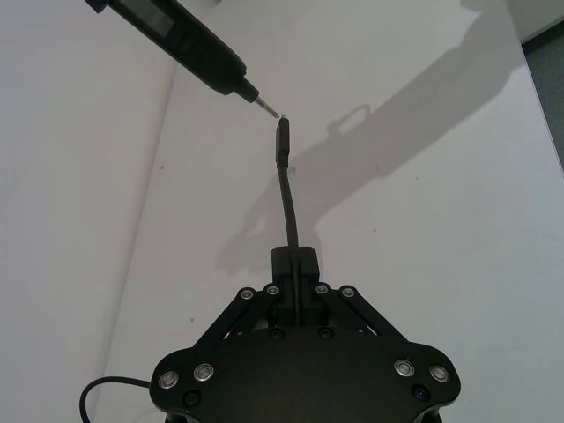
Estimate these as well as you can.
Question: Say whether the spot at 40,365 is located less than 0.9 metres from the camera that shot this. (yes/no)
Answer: yes

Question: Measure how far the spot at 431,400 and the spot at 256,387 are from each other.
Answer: 0.051 metres

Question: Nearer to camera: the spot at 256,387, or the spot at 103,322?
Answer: the spot at 256,387

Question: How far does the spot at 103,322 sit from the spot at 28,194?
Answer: 0.222 metres

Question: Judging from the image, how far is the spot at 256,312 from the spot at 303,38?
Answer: 0.488 metres

